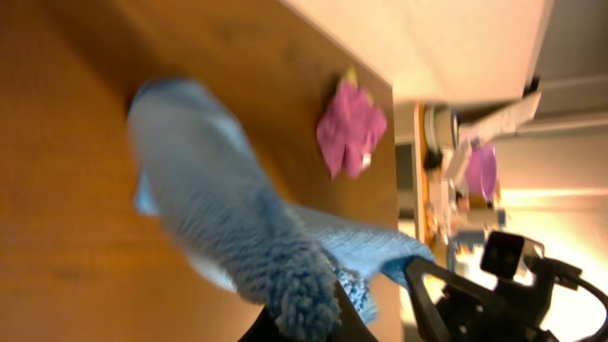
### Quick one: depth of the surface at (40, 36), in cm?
about 21.6 centimeters

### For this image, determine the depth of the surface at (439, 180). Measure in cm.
about 131.5 centimeters

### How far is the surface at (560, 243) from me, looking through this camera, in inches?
about 103.9 inches

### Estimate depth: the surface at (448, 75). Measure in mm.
about 955 millimeters

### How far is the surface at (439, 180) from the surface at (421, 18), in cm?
about 84.8 centimeters

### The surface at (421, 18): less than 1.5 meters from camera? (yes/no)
yes

